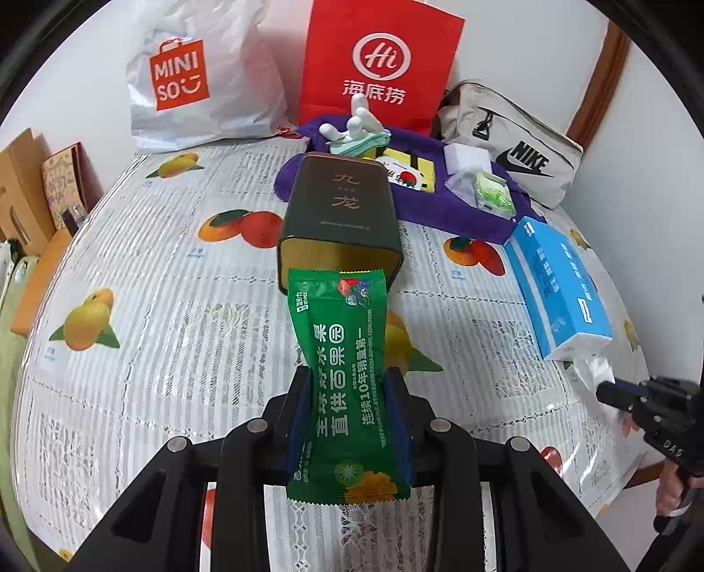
Which is closer to the camera if you compare the surface at x=552, y=156 and the surface at x=392, y=487? Answer: The surface at x=392, y=487
Okay, the surface at x=293, y=104 versus the surface at x=447, y=247: which one's closer to the camera? Answer: The surface at x=447, y=247
Length of the straight line joining the surface at x=447, y=247 and the surface at x=362, y=222? Round it. Answer: About 6 inches
Could you check which is nearer to the camera, the surface at x=417, y=122 or the surface at x=314, y=526? Answer: The surface at x=314, y=526
depth from camera for the surface at x=362, y=222
Round it. Answer: About 7 inches
